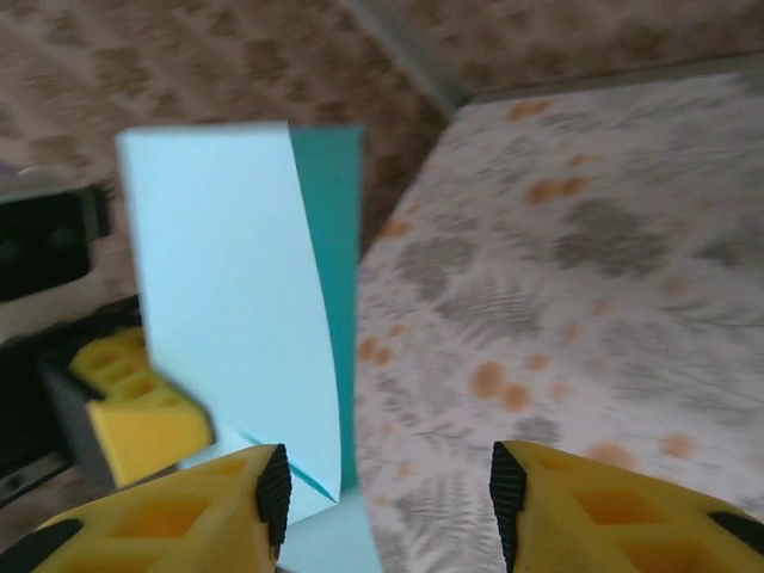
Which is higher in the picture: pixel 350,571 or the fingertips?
The fingertips.
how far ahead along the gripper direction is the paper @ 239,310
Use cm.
Approx. 4.7 cm.
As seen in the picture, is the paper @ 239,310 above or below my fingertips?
Above.
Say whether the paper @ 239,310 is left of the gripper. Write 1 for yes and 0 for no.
1
